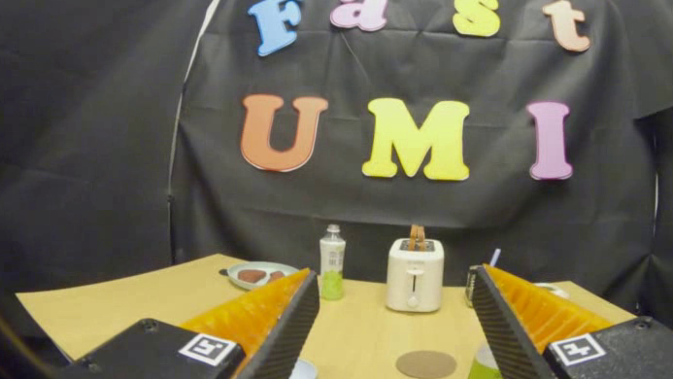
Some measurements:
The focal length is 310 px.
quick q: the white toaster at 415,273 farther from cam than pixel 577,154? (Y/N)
N

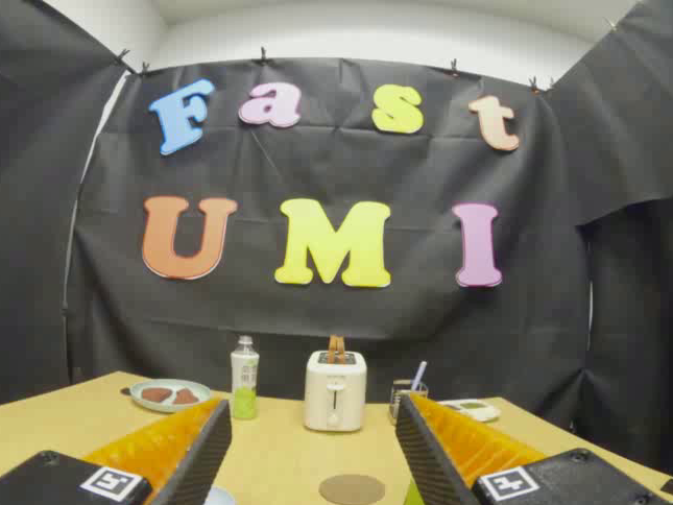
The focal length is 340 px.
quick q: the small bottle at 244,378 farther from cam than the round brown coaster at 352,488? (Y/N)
Y

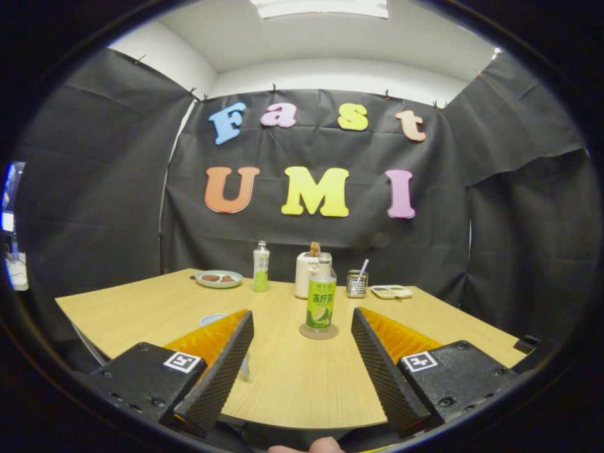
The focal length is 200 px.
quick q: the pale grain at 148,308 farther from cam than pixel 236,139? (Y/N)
N

